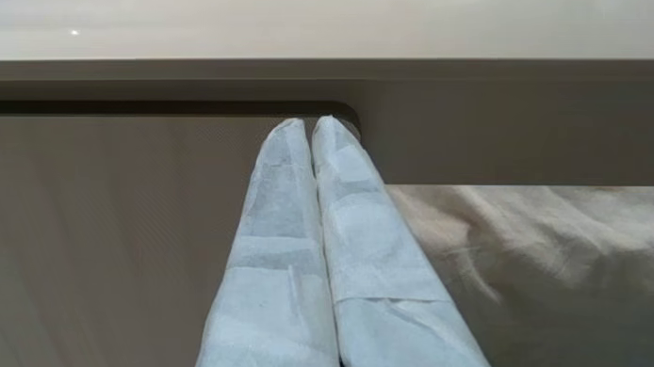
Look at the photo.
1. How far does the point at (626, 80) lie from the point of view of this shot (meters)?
0.361 meters
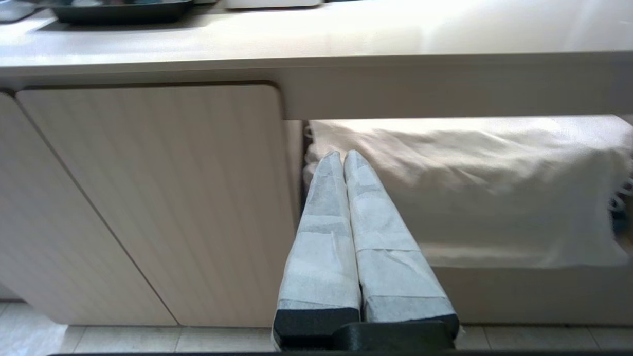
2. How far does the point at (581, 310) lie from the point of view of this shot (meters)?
0.967 meters
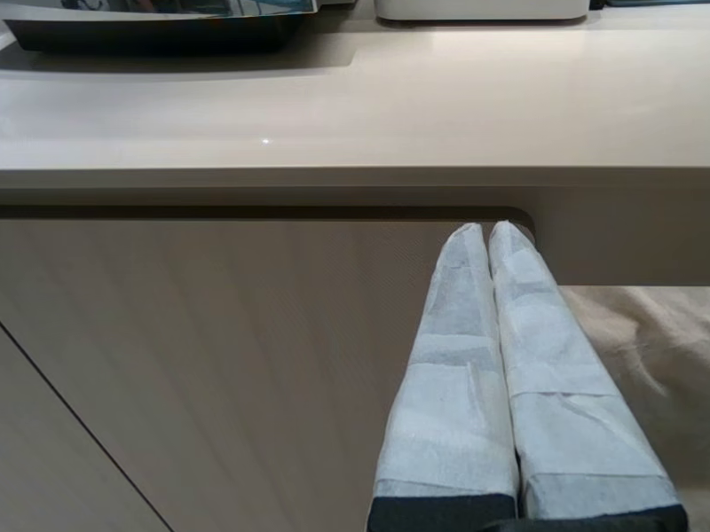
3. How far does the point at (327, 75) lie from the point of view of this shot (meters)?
0.443 meters
